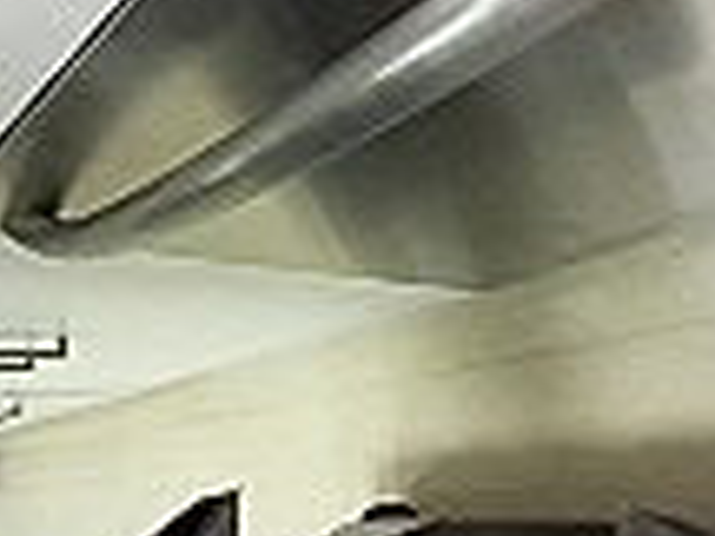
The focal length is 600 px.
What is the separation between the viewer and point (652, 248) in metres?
0.857

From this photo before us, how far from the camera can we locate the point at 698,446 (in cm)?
79.1

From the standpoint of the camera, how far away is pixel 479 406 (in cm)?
98.7

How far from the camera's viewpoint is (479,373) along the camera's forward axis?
0.995m

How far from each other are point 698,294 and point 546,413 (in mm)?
272

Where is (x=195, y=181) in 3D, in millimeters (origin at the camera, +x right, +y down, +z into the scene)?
(-65, -34, 235)

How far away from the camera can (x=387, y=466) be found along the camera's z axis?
109.5 centimetres

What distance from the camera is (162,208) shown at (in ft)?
0.829

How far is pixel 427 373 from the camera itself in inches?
41.89

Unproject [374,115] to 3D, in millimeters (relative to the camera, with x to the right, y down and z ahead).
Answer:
(5, -50, 196)

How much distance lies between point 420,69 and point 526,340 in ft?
2.718

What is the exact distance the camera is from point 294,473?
125.0 centimetres

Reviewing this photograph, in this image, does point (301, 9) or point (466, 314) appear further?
point (466, 314)

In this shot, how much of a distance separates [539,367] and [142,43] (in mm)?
830

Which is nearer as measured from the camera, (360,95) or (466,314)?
(360,95)

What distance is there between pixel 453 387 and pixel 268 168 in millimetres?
862

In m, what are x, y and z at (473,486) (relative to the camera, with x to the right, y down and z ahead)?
(0.187, 0.353, 0.979)

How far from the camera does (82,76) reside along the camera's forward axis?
0.237 metres

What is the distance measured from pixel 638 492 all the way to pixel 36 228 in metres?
0.816

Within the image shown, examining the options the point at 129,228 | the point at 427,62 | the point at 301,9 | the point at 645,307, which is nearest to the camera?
the point at 427,62

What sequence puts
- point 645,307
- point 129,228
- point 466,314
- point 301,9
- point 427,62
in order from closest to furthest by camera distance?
point 427,62 → point 301,9 → point 129,228 → point 645,307 → point 466,314

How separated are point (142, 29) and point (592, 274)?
812 millimetres
